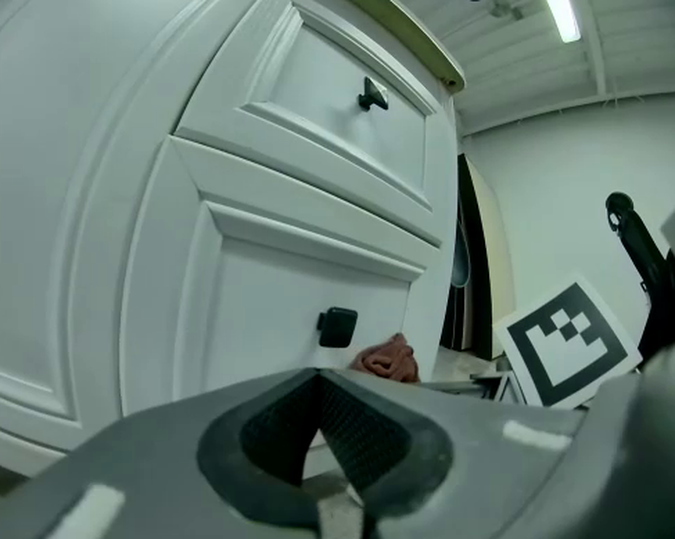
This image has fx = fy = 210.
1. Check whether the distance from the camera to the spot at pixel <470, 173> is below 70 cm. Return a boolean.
False
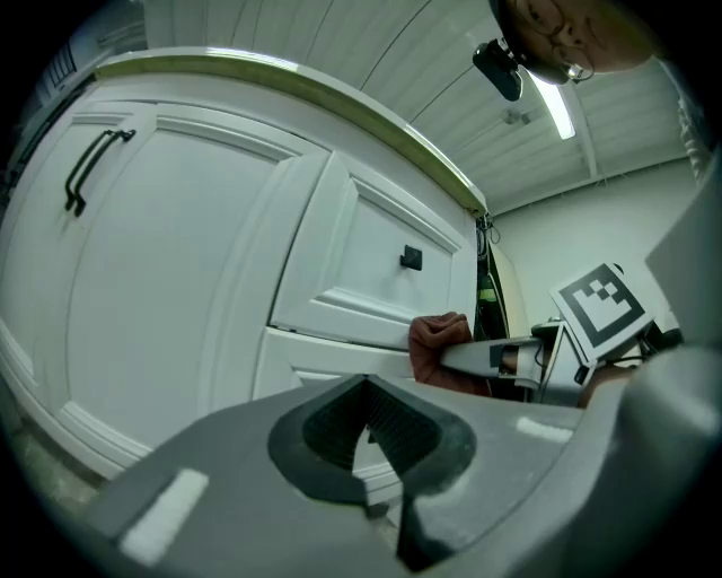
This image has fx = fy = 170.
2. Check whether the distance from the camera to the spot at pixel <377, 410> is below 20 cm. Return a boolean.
True
